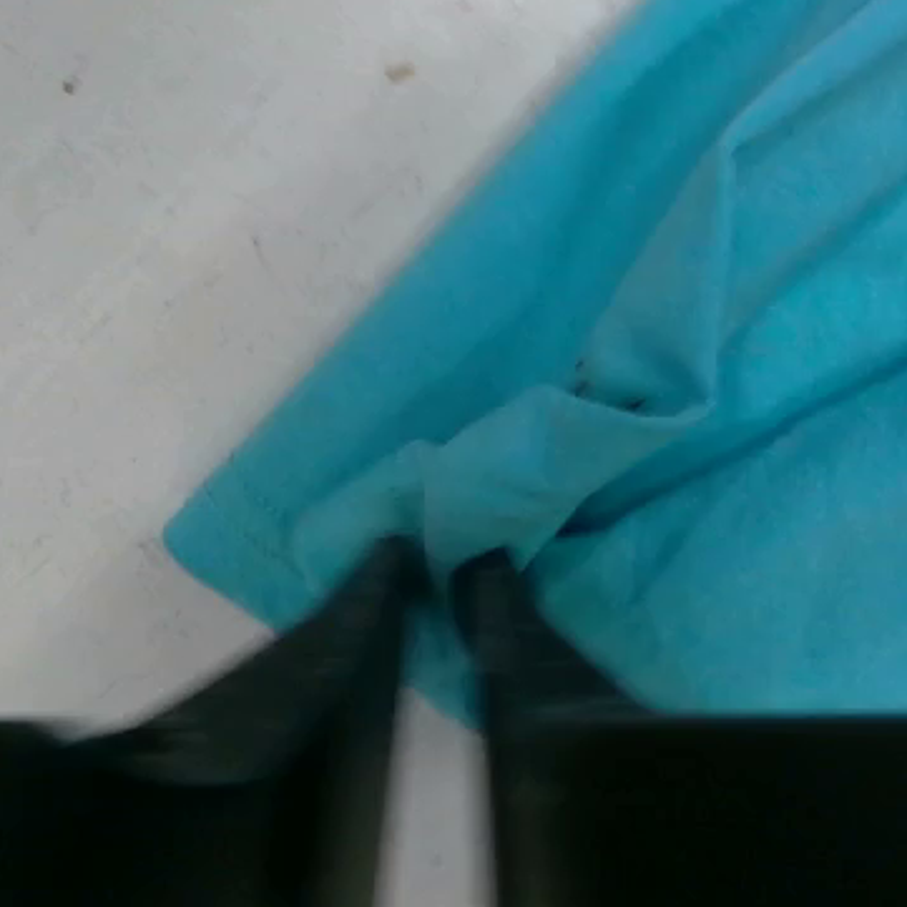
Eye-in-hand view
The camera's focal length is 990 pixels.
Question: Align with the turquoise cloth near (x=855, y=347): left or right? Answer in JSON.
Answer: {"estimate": "right"}

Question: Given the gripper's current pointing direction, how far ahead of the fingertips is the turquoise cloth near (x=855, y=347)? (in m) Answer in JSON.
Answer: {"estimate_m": 0.021}

